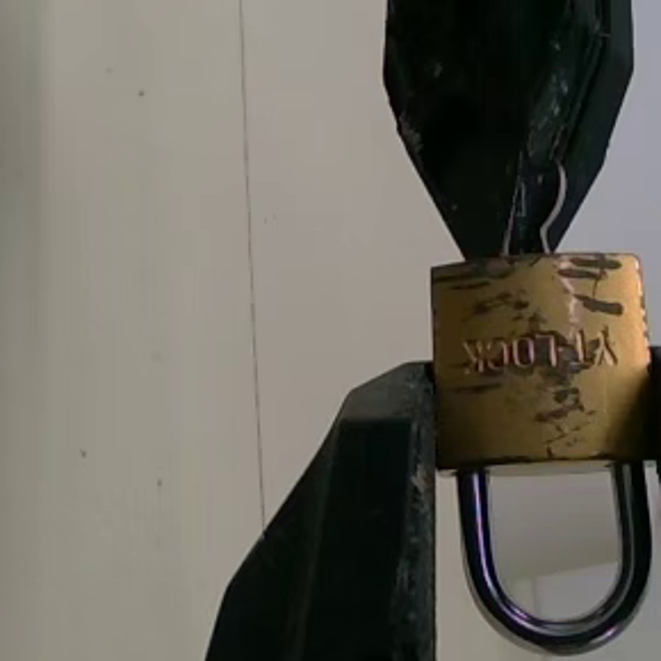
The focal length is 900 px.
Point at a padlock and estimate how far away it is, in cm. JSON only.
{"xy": [539, 331], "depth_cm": 9.7}
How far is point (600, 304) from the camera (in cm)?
9.8
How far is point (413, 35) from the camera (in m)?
0.118
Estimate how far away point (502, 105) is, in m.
0.112
